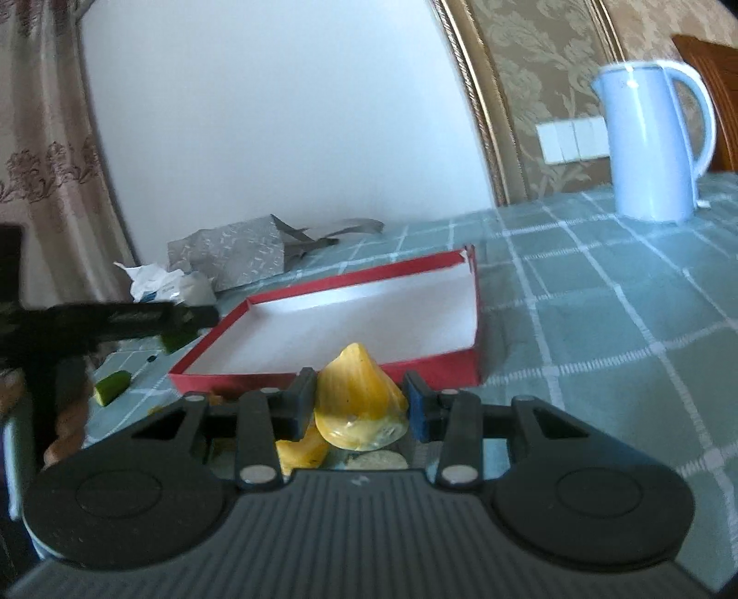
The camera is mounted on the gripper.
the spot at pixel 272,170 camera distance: 35 inches
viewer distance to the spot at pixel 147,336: 7 inches
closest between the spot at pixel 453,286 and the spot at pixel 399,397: the spot at pixel 399,397
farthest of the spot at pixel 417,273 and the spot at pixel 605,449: the spot at pixel 417,273
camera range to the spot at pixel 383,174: 33 inches
